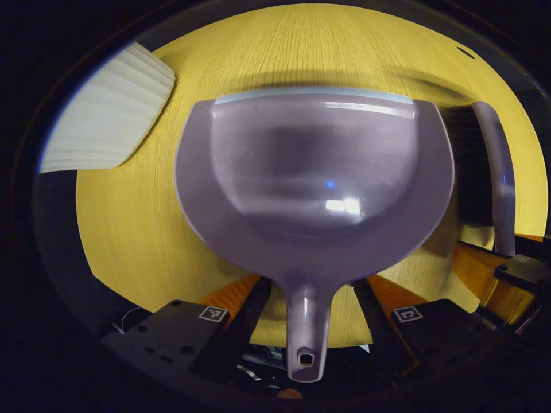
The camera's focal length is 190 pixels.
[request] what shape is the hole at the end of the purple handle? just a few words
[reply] a small rounded square
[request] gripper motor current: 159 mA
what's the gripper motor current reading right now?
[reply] the gripper motor current is 159 mA.
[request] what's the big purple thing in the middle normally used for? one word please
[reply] cleaning
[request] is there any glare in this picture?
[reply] yes, there's a bright reflection on the shiny purple surface.
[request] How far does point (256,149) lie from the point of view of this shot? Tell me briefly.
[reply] Looking through the camera, point (256,149) is about 0.126 metres away.
